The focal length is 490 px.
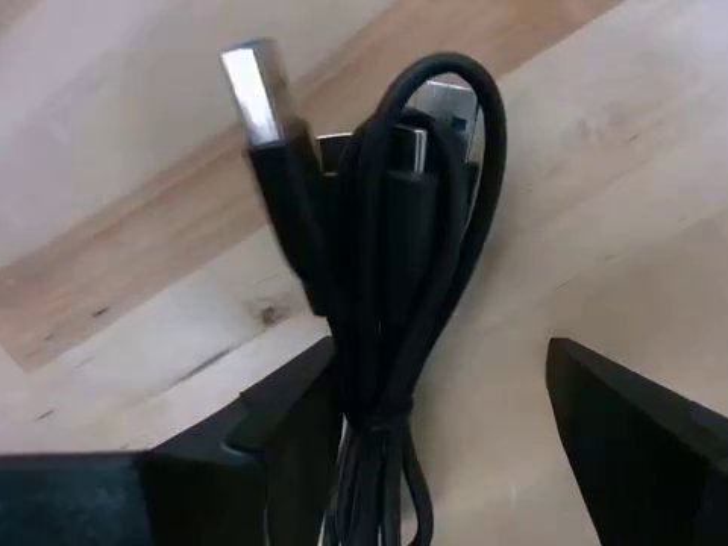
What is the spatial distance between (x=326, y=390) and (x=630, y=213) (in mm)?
67

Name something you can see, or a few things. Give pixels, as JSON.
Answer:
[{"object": "black cable", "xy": [382, 260]}]

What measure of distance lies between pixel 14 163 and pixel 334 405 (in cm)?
9.0

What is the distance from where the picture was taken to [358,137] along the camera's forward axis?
89mm

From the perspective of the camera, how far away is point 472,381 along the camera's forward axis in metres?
0.11

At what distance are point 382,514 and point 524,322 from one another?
0.180ft

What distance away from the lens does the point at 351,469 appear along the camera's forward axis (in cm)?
10.7

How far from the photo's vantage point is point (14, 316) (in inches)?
5.17

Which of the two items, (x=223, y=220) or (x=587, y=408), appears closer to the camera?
(x=587, y=408)

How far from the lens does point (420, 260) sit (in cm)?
9.0

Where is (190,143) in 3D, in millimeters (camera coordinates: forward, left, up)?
(106, 36, 27)

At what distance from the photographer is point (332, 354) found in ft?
0.31

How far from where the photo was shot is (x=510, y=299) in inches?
4.05

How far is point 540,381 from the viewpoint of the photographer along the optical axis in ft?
0.35

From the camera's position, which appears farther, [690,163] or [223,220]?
[223,220]

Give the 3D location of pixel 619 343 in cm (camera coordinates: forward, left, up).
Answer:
(10.1, -5.6, -1.5)

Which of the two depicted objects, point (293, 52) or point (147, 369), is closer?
point (293, 52)

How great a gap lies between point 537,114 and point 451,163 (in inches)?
0.82
